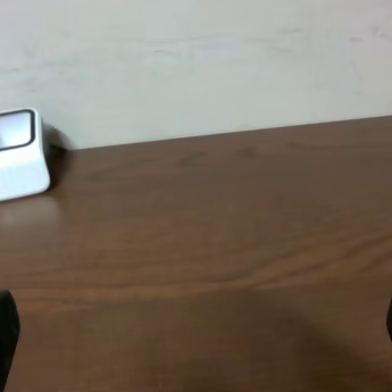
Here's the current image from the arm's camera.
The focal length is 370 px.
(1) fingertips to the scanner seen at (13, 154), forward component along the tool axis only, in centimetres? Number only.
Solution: 36.9
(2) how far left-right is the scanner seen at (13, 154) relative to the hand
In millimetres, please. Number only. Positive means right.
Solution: -236
